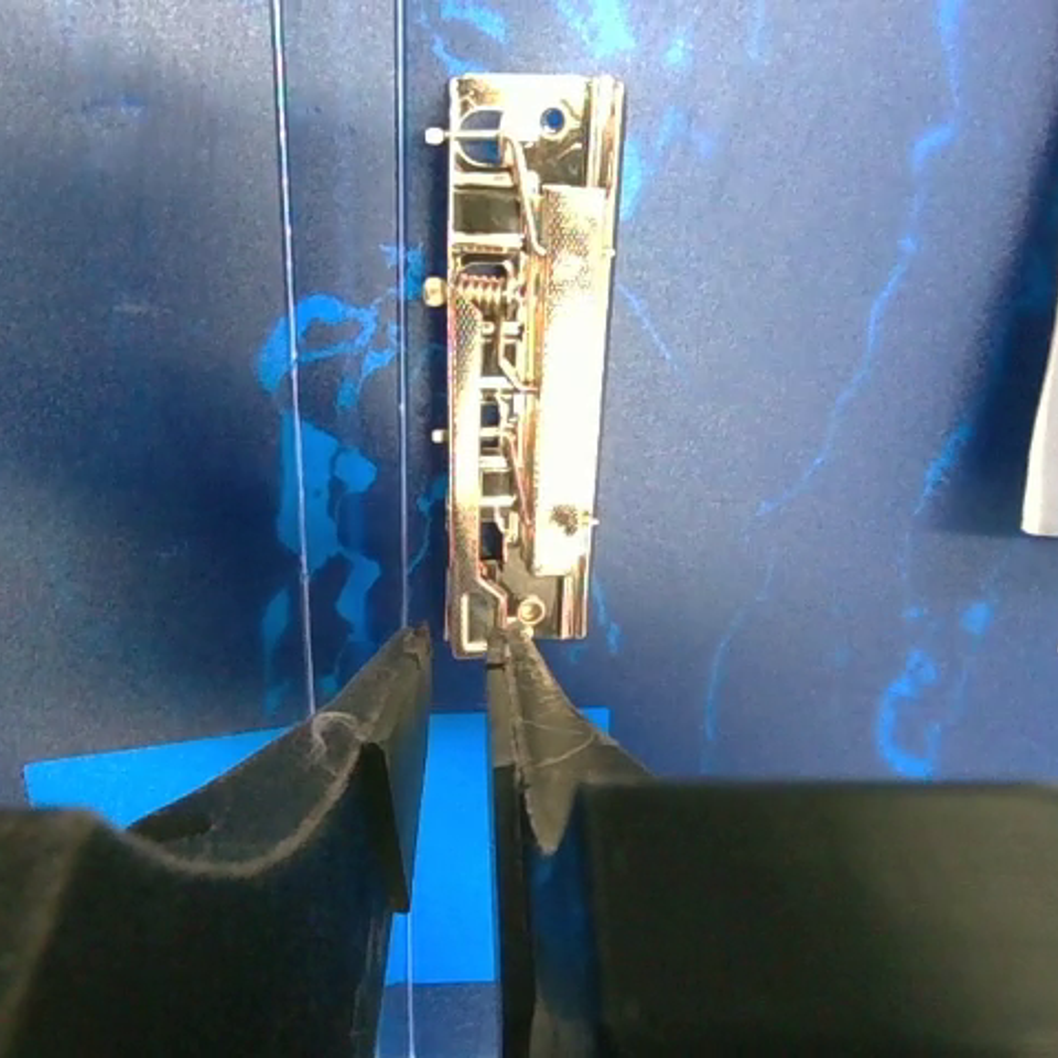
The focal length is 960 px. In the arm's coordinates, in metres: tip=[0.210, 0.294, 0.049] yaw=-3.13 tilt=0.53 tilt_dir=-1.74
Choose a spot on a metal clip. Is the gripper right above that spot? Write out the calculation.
Metal clip: pixel (536, 126)
Spot straight below the gripper: (440, 575)
Error right in the image ≈ 0.017 m
Error up in the image ≈ 0.078 m
Image right, in the arm's axes = (cos(yaw), sin(yaw)) = (cos(-3.13), sin(-3.13)) = (-1.000, -0.012)
Image up, in the arm's axes = (-sin(yaw), cos(yaw)) = (0.012, -1.000)
Move = error right × image right + error up × image up = 0.017 × (-1.000, -0.012) + 0.078 × (0.012, -1.000) = (-0.016, -0.078) m
New position = tip + move = (0.210, 0.294) + (-0.016, -0.078) = (0.194, 0.216) m
Length of the move = √((-0.016)² + (-0.078)²) = 0.080 m
Lined up (within 0.02 m)? 0.080 ≥ 0.02, so no
